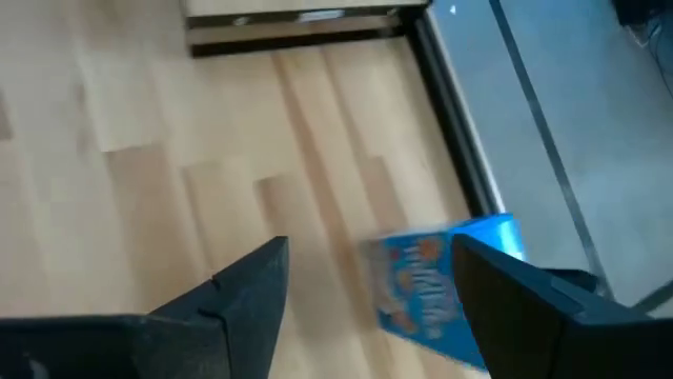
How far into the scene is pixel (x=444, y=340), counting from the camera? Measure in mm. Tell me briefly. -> Looking through the camera, pixel (x=444, y=340) is about 199 mm away.
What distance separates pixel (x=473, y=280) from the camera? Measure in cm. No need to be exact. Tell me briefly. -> From the viewpoint of this photo, pixel (x=473, y=280) is 9 cm away.
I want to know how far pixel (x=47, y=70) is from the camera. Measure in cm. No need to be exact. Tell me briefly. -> From the lens, pixel (x=47, y=70) is about 23 cm away.
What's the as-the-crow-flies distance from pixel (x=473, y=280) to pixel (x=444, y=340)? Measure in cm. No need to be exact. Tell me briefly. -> The vector from pixel (x=473, y=280) to pixel (x=444, y=340) has a length of 13 cm.
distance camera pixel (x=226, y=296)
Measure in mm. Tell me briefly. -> From where the picture was taken, pixel (x=226, y=296) is about 65 mm away.
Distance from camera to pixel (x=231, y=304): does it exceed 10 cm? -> no
